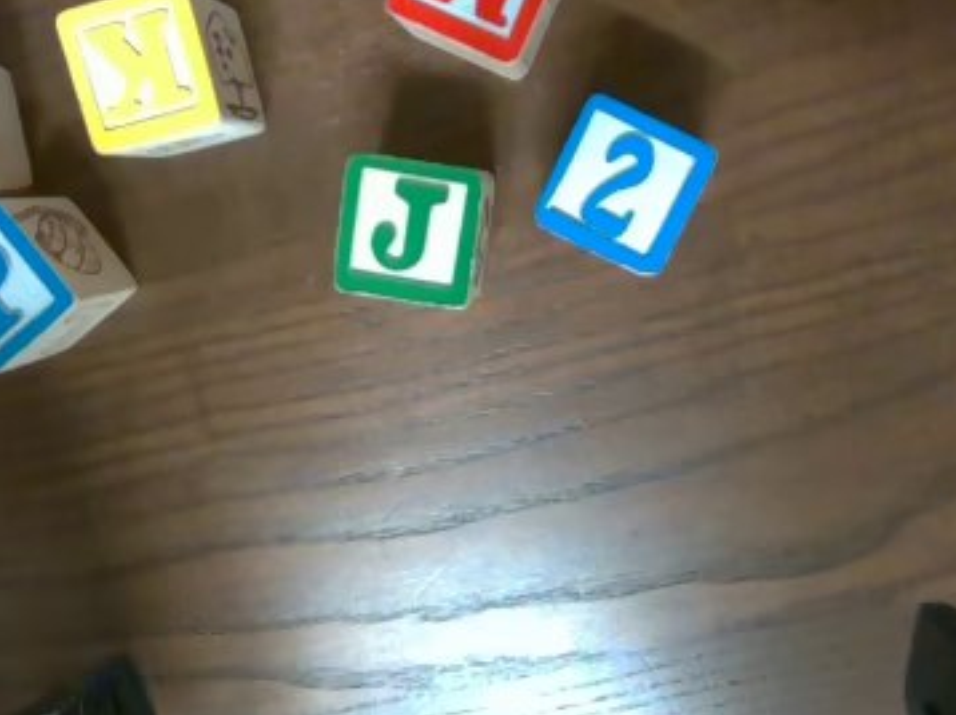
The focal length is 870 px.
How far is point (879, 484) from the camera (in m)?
0.222
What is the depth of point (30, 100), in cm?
21.7
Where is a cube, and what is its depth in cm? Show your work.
Location: (156, 52)
Opposite edges: (78, 94), (248, 48)
Apparent size = √((248 - 78)² + (94 - 48)²) = 176 px
True size ≈ 4.0 cm
Distance from the camera = focal length · true size / apparent size = 870 · 4.0 / 176 = 19.8 cm
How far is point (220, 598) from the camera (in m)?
0.244
